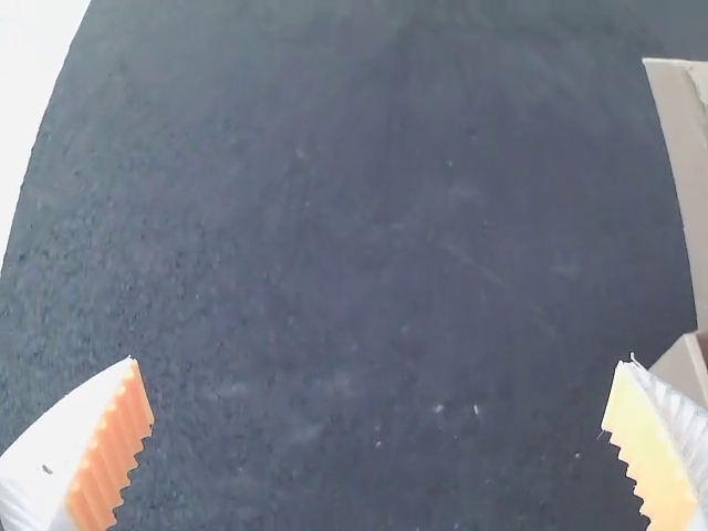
Does the spot at (34, 103) appear closer to the camera than the spot at (518, 430) in this picture?
Answer:
Nope.
Answer this for the image: the spot at (385, 82) closer to the camera than the spot at (559, 413)?
Answer:
Nope.
Determine the distance from the spot at (518, 430) to the spot at (385, 82). Report lengths in inches.
Answer:
10.3 inches.
Need depth of the spot at (111, 319) from the camera. Report lengths in inches.
Answer:
13.2 inches.
Which is farther out, the spot at (20, 108) or the spot at (689, 277)?
Answer:
The spot at (20, 108).
Please determine how far apart the spot at (111, 319) and the spot at (34, 103) are. Report lengths in inches.
Answer:
10.3 inches.
Length of the straight line joining the spot at (20, 108) and the spot at (689, 277), in inches?
Answer:
22.1 inches.
